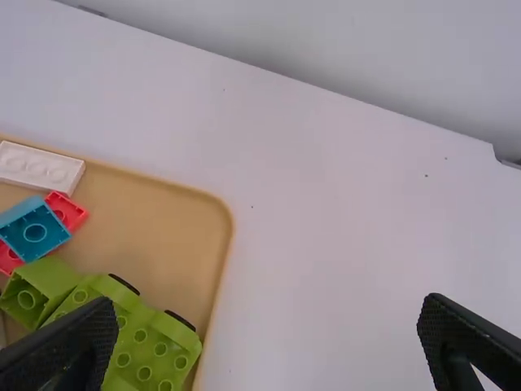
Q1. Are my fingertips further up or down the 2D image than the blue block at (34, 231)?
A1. down

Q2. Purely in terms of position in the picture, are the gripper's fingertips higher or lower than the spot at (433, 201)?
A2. lower

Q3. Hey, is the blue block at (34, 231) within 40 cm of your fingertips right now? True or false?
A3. true

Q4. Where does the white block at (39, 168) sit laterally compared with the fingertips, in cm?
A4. left by 18.5

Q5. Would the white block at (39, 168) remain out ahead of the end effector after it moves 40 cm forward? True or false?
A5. false

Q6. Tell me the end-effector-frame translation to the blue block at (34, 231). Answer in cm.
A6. left by 15.9, then down by 4.2, then forward by 11.2

